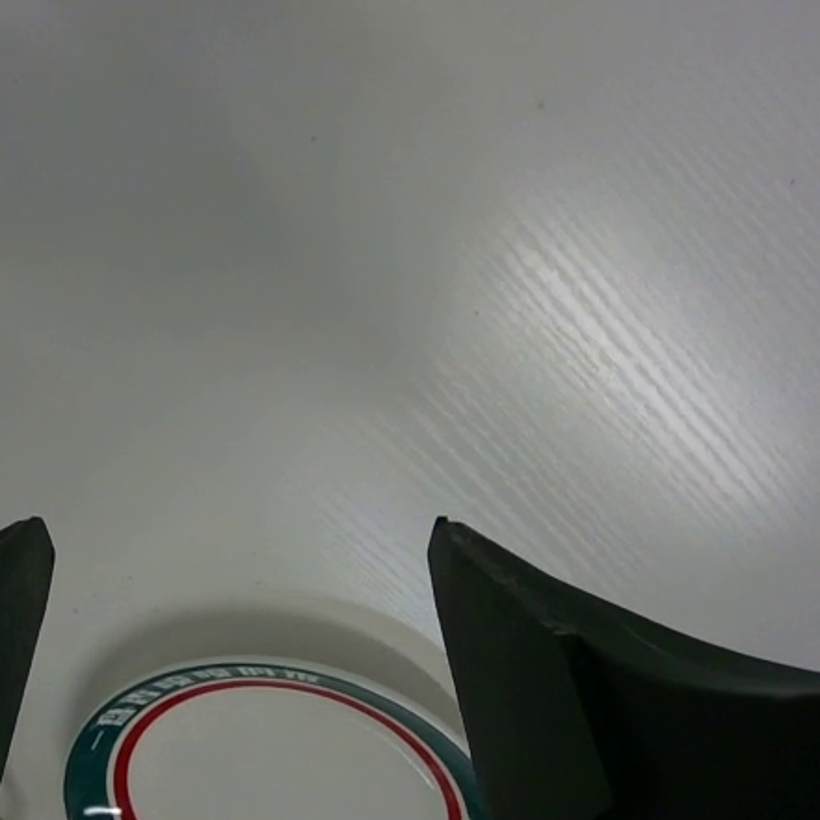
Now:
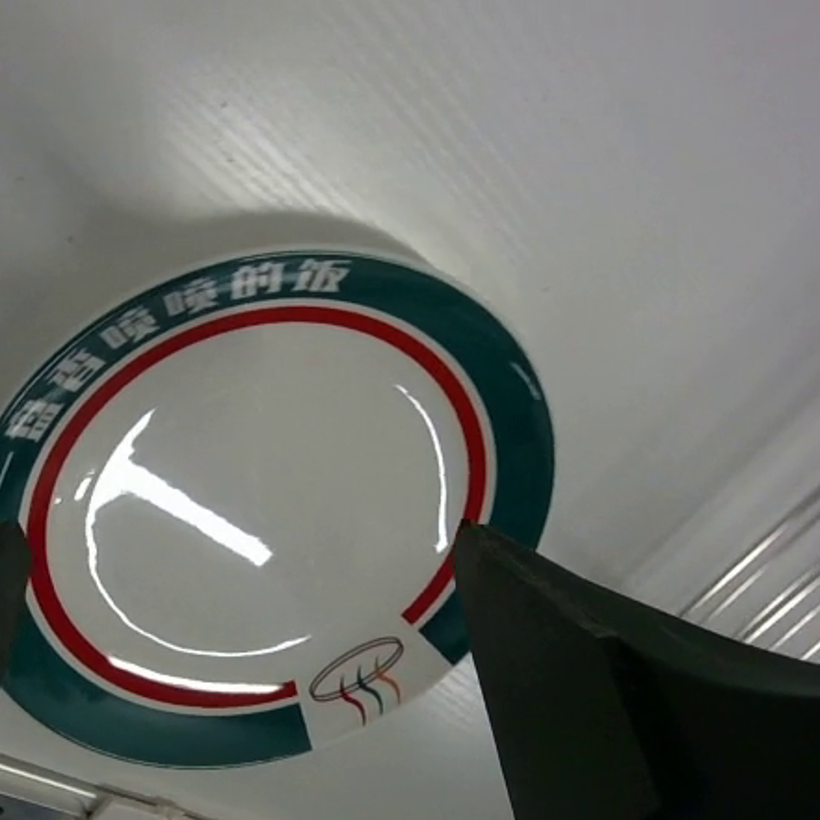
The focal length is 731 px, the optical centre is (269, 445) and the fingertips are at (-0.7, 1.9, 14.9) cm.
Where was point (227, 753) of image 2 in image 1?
out of view
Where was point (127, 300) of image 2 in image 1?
[215, 663]
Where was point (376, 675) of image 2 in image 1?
out of view
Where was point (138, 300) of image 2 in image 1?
[222, 665]
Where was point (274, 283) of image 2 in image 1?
[312, 680]
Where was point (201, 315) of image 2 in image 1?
[261, 677]
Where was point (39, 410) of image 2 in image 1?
[126, 709]
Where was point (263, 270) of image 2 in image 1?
[307, 676]
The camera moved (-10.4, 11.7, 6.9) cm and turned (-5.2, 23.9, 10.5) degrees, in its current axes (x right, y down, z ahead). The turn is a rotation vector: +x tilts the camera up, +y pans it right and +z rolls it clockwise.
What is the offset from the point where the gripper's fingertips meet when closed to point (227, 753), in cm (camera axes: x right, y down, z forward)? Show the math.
Same point in image 1: out of view, so can't triangulate
Depth by eye ≈ 27.4 cm
Right of the camera = (x − centre x) × depth / focal length = (227 − 269) × 27.4 / 731 = -1.6 cm
Down from the camera = (y − centre y) × depth / focal length = (753 − 445) × 27.4 / 731 = 11.5 cm
Offset = (right, down, depth) − fingertips = (-1.6, 11.5, 27.4) − (-0.7, 1.9, 14.9) = (-0.9, 9.6, 12.5) cm
Between the fingers? no
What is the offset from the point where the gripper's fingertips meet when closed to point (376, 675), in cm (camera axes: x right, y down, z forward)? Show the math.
Same point in image 1: out of view, so can't triangulate
Depth by eye ≈ 28.8 cm
Right of the camera = (x − centre x) × depth / focal length = (376 − 269) × 28.8 / 731 = 4.2 cm
Down from the camera = (y − centre y) × depth / focal length = (675 − 445) × 28.8 / 731 = 9.1 cm
Offset = (right, down, depth) − fingertips = (4.2, 9.1, 28.8) − (-0.7, 1.9, 14.9) = (4.9, 7.2, 13.9) cm
Between the fingers? no
